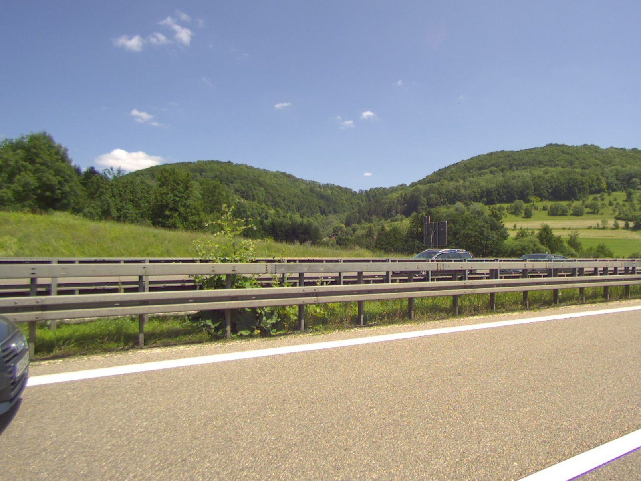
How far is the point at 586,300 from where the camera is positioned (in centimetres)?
1130

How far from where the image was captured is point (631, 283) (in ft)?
44.4

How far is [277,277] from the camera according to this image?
7899mm

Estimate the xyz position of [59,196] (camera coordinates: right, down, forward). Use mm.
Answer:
(-30717, -5022, 48798)

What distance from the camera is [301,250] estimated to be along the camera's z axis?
106 feet

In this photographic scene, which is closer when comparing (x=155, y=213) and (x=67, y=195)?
(x=67, y=195)

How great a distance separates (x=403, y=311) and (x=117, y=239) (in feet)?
77.6

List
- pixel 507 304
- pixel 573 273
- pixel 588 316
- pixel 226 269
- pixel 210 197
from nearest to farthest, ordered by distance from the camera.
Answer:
1. pixel 226 269
2. pixel 588 316
3. pixel 507 304
4. pixel 573 273
5. pixel 210 197

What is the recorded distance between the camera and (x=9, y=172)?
45921 mm

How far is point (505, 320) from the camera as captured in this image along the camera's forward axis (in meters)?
7.69

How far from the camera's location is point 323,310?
26.7 ft

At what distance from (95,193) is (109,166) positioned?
739cm

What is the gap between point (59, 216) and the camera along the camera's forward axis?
2807 cm

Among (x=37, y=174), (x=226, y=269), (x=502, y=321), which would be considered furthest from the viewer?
(x=37, y=174)

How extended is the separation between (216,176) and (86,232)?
1869 inches

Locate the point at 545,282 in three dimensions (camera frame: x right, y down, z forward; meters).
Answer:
(6.05, 1.09, 10.21)

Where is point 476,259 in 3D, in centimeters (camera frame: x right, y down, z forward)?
(465, 56, 1141)

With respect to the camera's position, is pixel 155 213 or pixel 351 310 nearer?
pixel 351 310

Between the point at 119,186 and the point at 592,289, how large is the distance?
55688 millimetres

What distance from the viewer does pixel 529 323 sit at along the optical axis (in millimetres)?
7343

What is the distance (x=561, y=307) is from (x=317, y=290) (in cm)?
633

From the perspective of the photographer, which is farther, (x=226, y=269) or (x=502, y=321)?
(x=502, y=321)

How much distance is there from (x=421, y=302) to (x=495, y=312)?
191 centimetres
